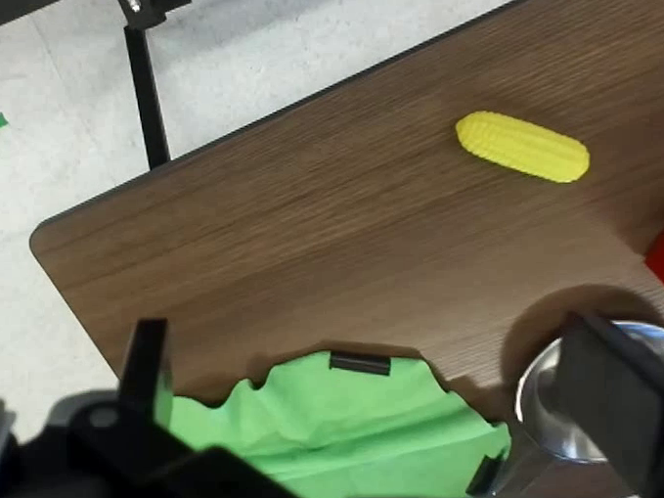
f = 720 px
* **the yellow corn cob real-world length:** 90 millimetres
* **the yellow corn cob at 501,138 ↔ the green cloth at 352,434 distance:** 287 millimetres
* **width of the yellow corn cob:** 30 millimetres
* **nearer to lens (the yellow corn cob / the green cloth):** The yellow corn cob
